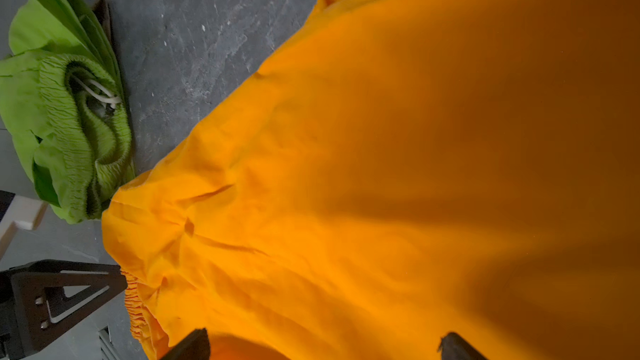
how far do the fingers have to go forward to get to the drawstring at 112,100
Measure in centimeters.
About 25.5 cm
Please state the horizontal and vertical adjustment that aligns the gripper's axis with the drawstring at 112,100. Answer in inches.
Left by 10.2 in, up by 2.5 in
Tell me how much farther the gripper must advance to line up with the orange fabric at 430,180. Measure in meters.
About 0.039 m
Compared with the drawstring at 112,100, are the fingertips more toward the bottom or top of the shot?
Bottom
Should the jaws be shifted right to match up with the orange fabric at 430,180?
Yes
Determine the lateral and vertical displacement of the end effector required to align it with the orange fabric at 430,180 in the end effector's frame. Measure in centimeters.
Right by 4.9 cm, up by 4.9 cm
